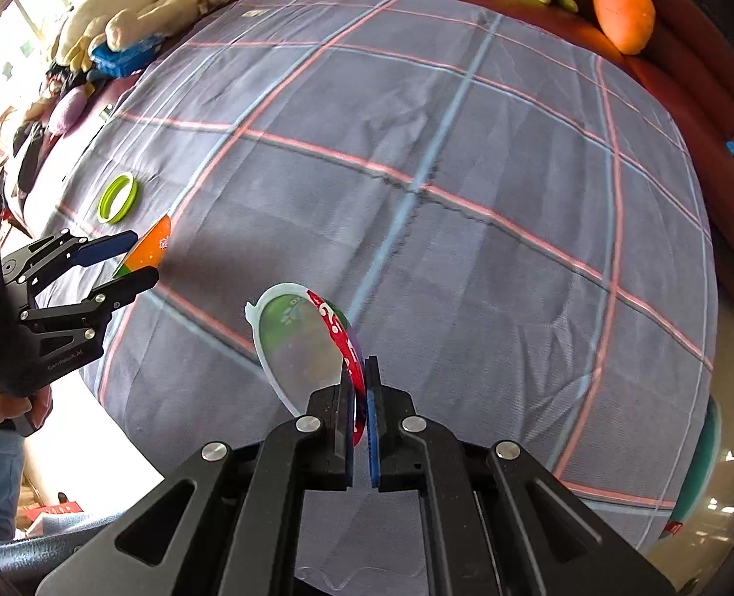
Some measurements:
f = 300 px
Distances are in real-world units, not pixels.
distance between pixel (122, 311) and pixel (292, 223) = 162 mm.
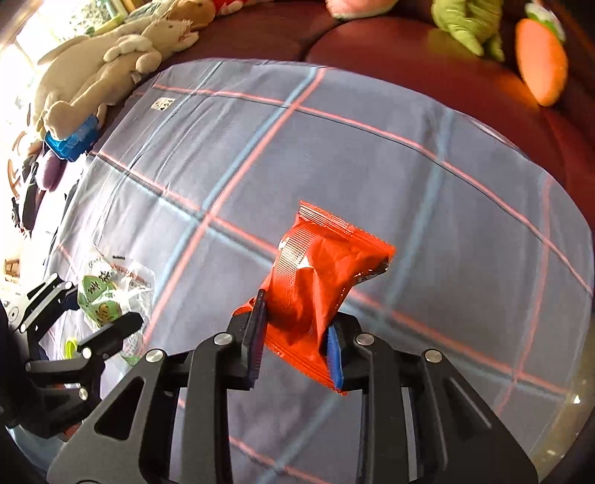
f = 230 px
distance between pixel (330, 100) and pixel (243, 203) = 149 mm.
